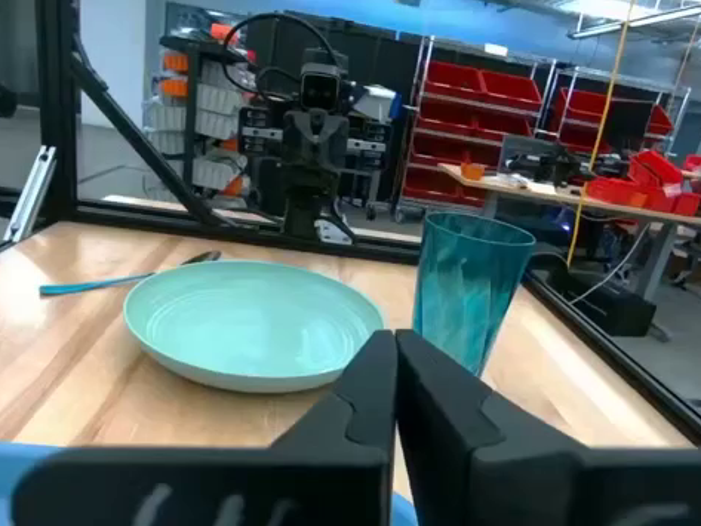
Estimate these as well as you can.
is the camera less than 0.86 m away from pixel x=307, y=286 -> yes
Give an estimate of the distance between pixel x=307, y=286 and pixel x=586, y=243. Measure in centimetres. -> Around 350.6 cm, point to point.
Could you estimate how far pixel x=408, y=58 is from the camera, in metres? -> Maybe 3.925 m.
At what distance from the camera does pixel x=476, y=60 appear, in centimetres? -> Its depth is about 415.6 cm.
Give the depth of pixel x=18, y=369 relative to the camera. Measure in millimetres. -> Close to 361 mm.
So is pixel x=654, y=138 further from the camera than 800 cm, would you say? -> no
